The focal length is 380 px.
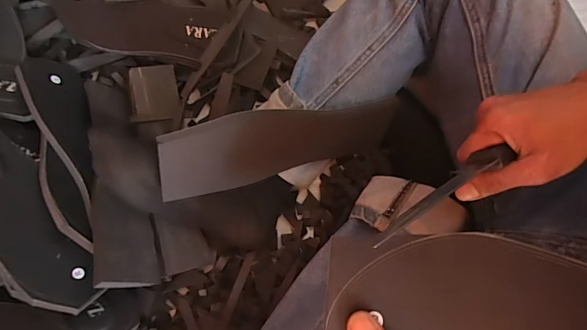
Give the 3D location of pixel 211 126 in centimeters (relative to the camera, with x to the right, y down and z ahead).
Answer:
(-7.2, -3.4, 33.2)

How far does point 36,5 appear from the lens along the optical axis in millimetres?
525

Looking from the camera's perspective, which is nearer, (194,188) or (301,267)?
(194,188)

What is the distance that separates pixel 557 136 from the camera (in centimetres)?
27.2

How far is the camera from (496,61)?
374 millimetres

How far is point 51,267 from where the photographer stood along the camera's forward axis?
365 mm

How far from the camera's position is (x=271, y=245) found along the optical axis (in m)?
0.445

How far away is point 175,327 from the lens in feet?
1.344

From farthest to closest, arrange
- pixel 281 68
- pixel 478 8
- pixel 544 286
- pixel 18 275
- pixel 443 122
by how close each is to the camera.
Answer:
pixel 281 68 > pixel 443 122 > pixel 478 8 > pixel 18 275 > pixel 544 286

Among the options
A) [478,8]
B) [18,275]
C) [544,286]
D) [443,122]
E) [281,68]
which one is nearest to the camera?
[544,286]

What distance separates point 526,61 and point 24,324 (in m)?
0.529

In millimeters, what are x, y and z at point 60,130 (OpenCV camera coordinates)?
(-264, -39, 429)

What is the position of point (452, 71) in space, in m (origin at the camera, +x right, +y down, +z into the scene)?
(0.170, -0.101, 0.408)

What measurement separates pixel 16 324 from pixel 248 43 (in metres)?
0.397

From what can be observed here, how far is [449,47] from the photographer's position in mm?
404

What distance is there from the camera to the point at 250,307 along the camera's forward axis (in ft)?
1.364

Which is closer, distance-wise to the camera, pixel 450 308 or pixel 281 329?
pixel 450 308

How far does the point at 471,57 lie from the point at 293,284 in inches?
11.78

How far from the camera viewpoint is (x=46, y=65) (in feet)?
1.523

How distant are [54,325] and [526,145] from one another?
1.403 ft

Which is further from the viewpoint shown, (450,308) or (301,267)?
(301,267)

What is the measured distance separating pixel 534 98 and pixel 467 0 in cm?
14.7

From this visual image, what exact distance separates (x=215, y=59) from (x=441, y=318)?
0.391 meters
